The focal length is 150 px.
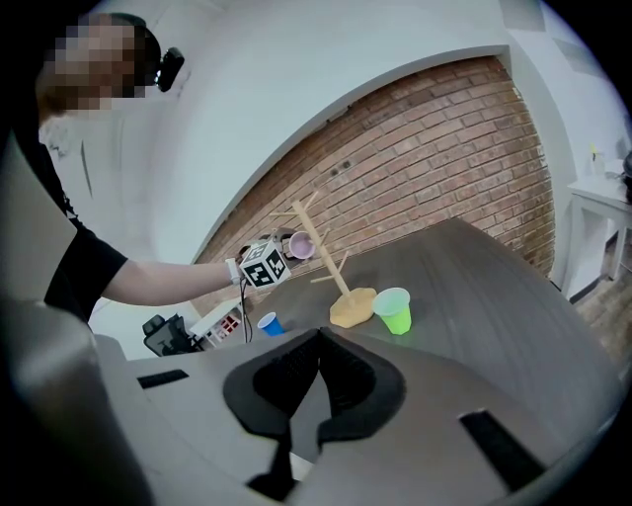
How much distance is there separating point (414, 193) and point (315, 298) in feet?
2.17

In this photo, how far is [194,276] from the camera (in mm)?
271

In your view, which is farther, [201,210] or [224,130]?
[201,210]

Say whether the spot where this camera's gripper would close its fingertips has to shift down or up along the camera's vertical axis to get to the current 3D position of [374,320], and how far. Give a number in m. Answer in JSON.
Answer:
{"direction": "down", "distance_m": 0.111}

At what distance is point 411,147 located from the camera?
52.1 centimetres

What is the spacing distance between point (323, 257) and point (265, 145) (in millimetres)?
678

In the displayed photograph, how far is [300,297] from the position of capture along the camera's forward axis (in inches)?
27.89

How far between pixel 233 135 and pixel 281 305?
101.7 centimetres

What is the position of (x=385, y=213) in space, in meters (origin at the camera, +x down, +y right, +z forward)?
(-0.205, 0.329, 0.693)

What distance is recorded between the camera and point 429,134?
0.46m

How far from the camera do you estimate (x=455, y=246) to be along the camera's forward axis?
39.3 cm

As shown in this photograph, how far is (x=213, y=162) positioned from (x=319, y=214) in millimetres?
834

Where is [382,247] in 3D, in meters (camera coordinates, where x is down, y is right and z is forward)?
(-0.039, 0.322, 0.726)

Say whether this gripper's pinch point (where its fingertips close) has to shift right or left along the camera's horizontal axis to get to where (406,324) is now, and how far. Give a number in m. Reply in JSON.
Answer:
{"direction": "right", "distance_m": 0.181}

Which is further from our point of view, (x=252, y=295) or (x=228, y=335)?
(x=252, y=295)

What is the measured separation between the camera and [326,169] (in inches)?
28.05

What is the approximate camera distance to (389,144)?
0.55 meters

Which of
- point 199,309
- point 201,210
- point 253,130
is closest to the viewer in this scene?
point 253,130

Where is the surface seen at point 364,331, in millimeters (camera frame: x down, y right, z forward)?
(185, 110, 330)

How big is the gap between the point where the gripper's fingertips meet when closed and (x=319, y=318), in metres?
0.40

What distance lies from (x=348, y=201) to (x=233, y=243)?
108.2 cm

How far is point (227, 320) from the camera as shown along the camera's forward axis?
1.32m

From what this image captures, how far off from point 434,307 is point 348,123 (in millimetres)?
817

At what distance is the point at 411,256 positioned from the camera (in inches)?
19.96

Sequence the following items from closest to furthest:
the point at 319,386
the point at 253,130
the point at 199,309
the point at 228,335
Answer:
1. the point at 319,386
2. the point at 253,130
3. the point at 228,335
4. the point at 199,309

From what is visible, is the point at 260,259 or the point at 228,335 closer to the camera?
the point at 260,259

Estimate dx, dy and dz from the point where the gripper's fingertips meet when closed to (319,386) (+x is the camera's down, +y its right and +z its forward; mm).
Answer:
(220, 7, 144)
